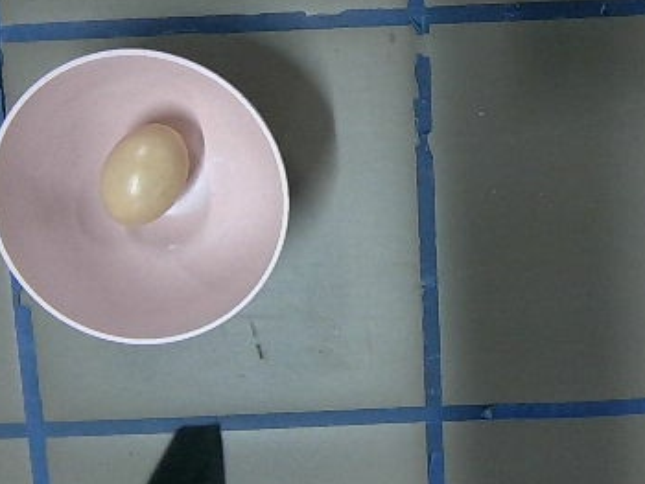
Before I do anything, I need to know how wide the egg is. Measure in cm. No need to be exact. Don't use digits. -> Five centimetres
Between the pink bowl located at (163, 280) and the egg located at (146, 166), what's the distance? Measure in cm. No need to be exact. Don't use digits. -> Seven centimetres
